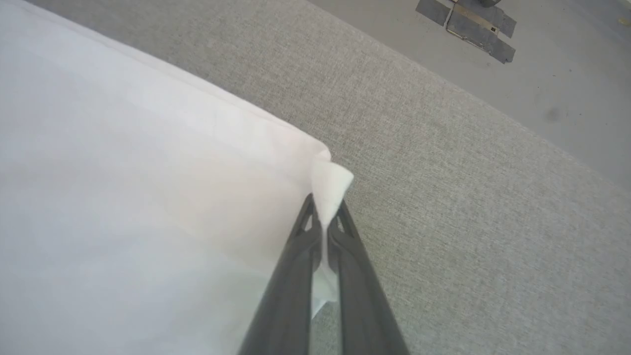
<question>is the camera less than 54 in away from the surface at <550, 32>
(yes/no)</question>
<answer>yes</answer>
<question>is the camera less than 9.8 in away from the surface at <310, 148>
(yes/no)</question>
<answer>yes</answer>
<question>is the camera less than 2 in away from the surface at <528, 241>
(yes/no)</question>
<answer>no</answer>
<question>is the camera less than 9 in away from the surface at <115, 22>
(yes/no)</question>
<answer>yes</answer>
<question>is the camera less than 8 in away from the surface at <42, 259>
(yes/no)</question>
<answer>yes</answer>
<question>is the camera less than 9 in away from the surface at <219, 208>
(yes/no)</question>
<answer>yes</answer>
